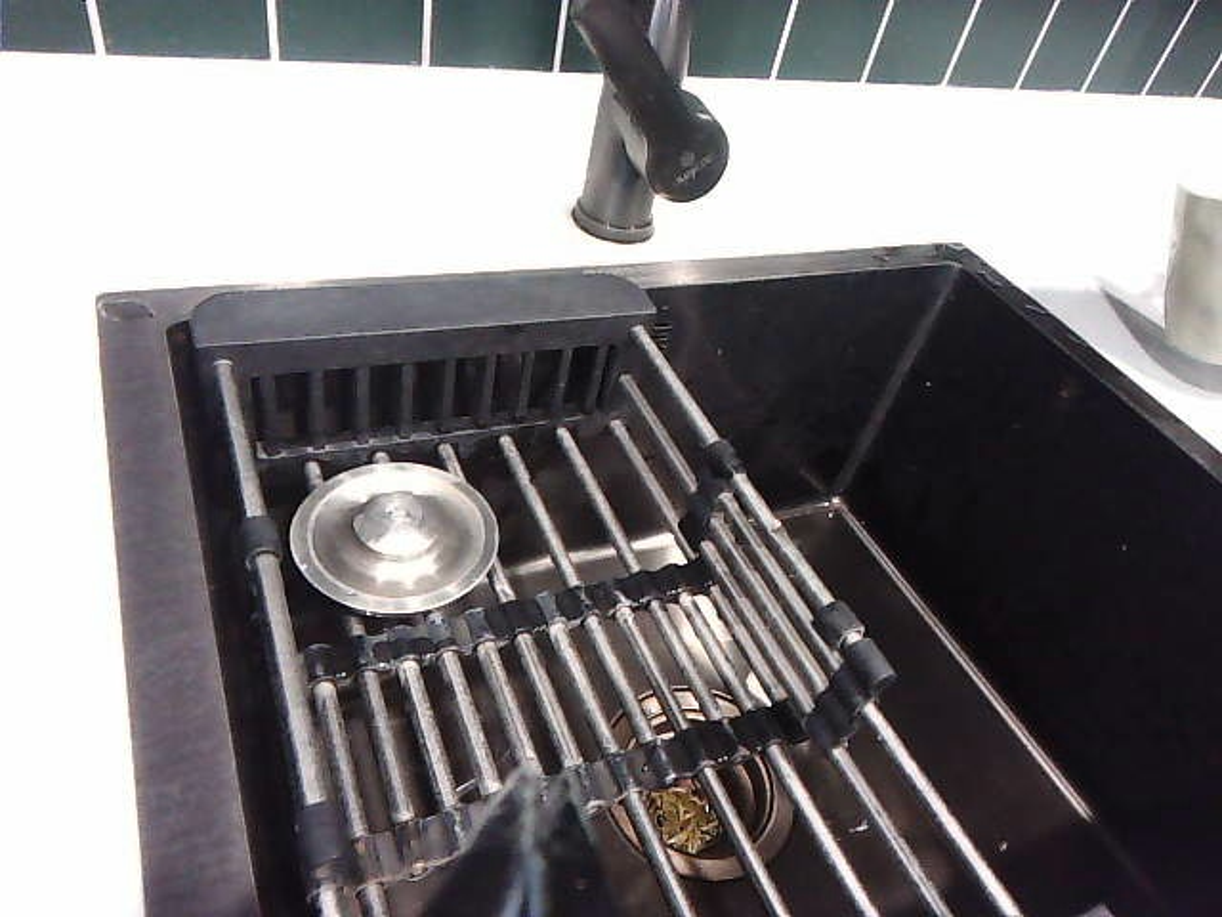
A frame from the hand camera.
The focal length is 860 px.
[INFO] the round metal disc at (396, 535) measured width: 3.3 in.
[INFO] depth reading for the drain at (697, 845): 18.9 in.
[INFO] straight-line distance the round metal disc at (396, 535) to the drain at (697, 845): 10.0 in.
